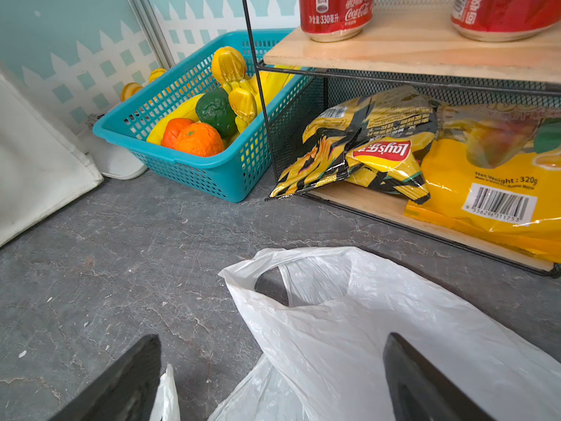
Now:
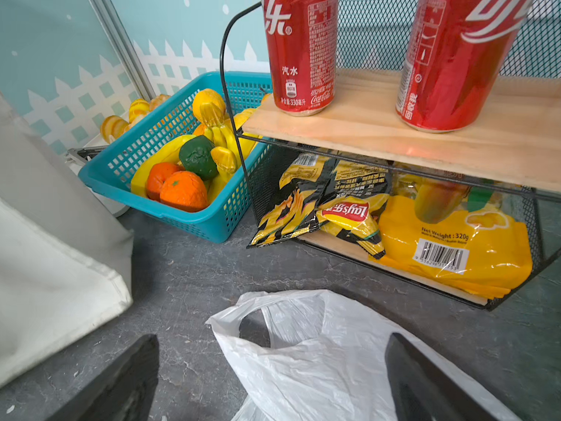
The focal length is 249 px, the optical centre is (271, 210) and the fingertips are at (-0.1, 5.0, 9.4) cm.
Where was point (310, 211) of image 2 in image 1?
[339, 154]
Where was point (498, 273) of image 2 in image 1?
out of view
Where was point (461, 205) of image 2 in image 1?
[526, 148]
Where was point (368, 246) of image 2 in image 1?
[408, 190]
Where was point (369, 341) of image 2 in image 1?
[403, 304]
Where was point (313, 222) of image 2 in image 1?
[341, 167]
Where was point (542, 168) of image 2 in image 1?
out of view
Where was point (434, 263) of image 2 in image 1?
[490, 213]
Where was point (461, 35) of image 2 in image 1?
out of view
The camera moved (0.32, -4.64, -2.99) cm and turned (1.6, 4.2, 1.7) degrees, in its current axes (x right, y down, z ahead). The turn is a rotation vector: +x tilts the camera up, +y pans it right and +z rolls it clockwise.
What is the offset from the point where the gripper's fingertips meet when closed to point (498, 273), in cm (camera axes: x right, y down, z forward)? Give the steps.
Match in image 1: out of view, so can't triangulate
Estimated depth ~ 22.6 cm
Right of the camera ~ 20.6 cm
Down from the camera ~ 5.4 cm
From the fingertips = (right, down, depth) - fingertips = (20.6, 5.4, 22.6) - (-0.1, 5.0, 9.4) = (20.7, 0.4, 13.2) cm
Between the fingers? no
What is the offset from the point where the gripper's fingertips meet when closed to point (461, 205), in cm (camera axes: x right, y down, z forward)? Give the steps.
Match in image 1: (526, 148)
Lens distortion: small
Corrected for the turn = (526, 148) rotated by (-1.6, -4.2, -1.7) degrees = (488, 153)
Parallax in y = 153 - 205 = -52 px
Pixels from centre = 153 - 210 = -57 px
Depth = (focal length * move down - pixels from centre * move ahead) / parallax = (249 * (-4.64) - (-57) * (-2.99)) / (-52) = (-1155.36 - 170.43) / (-52) = -1325.79 / (-52) = 25.5 cm
Right of the camera = (x - centre x) * depth / focal length = (461 - 271) * 25.5 / 249 = 19.5 cm
Down from the camera = (y - centre y) * depth / focal length = (205 - 210) * 25.5 / 249 = -0.5 cm
From the fingertips = (right, down, depth) - fingertips = (19.5, -0.5, 25.5) - (-0.1, 5.0, 9.4) = (19.6, -5.5, 16.1) cm
Between the fingers? no
